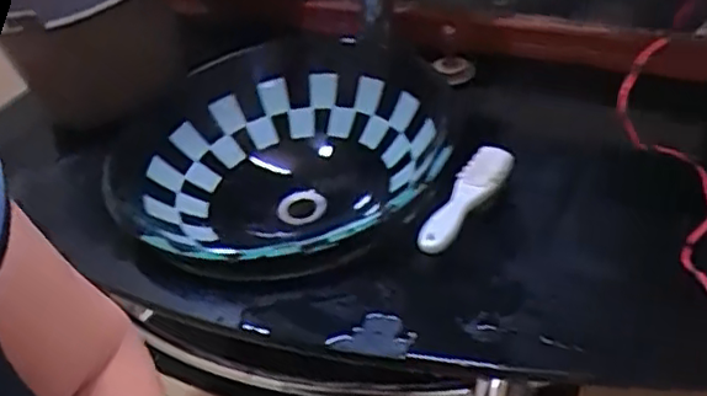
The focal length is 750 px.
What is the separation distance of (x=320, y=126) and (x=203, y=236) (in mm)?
260

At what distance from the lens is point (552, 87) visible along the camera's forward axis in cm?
104.7

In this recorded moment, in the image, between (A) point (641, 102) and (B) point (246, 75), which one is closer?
(B) point (246, 75)

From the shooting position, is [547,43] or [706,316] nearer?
[706,316]

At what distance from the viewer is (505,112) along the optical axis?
3.632 feet

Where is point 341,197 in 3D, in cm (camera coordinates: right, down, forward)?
(-1.5, -0.1, 94.6)

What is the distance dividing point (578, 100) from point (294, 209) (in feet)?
1.392

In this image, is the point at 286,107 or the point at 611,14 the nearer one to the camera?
the point at 286,107

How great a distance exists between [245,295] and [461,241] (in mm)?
224

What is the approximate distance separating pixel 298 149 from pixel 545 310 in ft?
1.478

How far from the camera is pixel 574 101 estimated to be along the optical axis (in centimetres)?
104.3

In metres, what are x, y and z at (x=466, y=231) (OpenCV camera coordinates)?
(0.114, 0.034, 0.756)

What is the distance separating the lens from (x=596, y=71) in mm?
971

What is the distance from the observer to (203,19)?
1.197 meters

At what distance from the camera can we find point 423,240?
28.16 inches

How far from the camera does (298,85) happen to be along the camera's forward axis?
1046mm

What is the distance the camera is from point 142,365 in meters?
0.396

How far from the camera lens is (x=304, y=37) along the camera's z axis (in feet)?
3.661

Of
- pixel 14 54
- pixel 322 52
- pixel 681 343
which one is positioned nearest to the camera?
pixel 681 343

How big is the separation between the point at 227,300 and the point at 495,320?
0.864ft

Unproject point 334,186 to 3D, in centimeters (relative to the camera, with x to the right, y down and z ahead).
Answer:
(-2.4, -1.5, 95.5)

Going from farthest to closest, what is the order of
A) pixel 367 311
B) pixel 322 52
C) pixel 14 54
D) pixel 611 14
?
1. pixel 611 14
2. pixel 322 52
3. pixel 14 54
4. pixel 367 311

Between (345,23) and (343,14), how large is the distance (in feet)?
0.053
